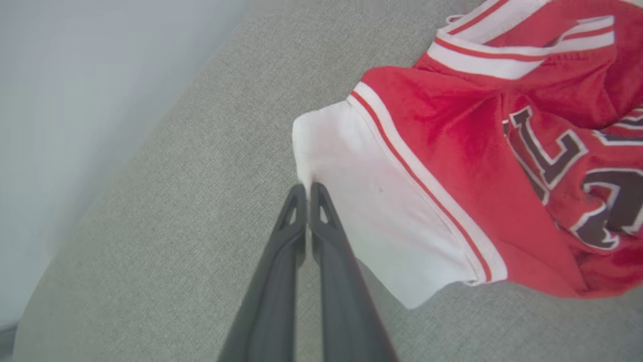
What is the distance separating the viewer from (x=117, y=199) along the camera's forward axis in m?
0.253

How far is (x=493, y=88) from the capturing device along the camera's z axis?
159 mm

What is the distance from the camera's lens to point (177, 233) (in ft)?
0.720

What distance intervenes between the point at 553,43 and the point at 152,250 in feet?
1.158

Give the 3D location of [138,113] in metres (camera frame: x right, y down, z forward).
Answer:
(-0.296, -0.097, 0.393)

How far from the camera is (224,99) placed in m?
0.242

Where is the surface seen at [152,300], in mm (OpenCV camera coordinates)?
(-148, 114, 212)

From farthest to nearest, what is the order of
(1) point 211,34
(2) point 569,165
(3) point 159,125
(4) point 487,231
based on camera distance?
(1) point 211,34 → (3) point 159,125 → (4) point 487,231 → (2) point 569,165

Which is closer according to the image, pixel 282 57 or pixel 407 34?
pixel 407 34

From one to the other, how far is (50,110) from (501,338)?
52.9cm

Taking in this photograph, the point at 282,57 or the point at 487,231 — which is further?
the point at 282,57

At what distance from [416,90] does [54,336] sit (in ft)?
1.395

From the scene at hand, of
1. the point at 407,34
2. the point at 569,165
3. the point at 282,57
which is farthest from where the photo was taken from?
the point at 282,57

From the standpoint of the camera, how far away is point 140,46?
13.06 inches

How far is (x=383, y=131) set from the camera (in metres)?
0.172

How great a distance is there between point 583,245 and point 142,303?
0.337 metres

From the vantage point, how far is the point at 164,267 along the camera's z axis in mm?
216

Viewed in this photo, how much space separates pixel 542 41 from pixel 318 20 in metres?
0.179

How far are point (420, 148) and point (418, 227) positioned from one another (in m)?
0.054

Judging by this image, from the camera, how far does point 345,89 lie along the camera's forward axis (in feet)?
0.685

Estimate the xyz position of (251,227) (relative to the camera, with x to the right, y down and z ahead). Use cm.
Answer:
(-5.6, 4.5, 20.3)

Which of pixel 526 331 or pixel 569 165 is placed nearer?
pixel 569 165

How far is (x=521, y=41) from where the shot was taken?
0.522 ft
